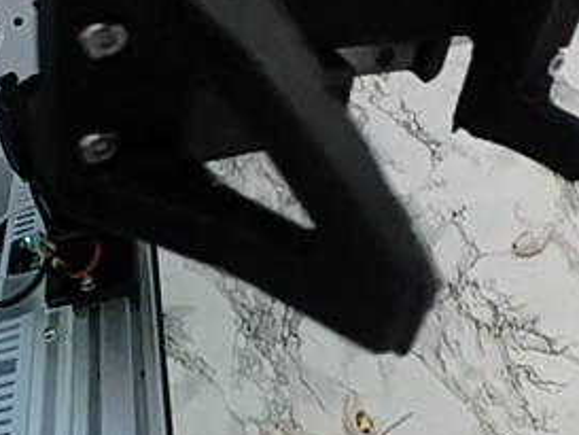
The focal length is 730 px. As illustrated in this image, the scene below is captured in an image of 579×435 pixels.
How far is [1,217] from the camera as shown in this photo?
0.611 m

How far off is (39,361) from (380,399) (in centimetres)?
22.8

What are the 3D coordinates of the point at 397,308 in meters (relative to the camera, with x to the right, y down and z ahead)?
(0.014, 0.011, 0.091)

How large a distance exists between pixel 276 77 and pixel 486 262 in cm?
40.6

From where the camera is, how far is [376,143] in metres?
0.601

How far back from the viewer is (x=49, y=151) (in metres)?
0.126

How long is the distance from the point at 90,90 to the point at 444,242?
1.321 feet

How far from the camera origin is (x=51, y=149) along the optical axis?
0.124 metres

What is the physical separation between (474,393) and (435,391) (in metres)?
0.022

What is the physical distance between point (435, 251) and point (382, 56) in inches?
12.71

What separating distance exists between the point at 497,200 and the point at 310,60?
0.451 metres

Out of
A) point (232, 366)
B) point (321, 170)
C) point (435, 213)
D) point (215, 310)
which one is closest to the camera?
point (321, 170)

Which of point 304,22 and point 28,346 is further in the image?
point 28,346

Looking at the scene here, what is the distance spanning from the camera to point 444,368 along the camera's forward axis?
0.411 m

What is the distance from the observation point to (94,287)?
0.500 m

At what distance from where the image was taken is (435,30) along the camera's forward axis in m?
0.181

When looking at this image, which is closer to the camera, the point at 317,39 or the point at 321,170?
the point at 321,170

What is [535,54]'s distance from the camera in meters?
0.170

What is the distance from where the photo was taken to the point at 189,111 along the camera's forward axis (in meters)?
0.126

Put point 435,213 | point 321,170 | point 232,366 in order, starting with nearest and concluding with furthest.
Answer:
1. point 321,170
2. point 232,366
3. point 435,213

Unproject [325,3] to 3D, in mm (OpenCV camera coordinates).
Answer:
(9, -47, 158)

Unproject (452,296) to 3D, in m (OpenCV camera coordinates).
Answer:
(0.104, 0.048, 0.454)

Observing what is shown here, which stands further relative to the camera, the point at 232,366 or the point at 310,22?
the point at 232,366
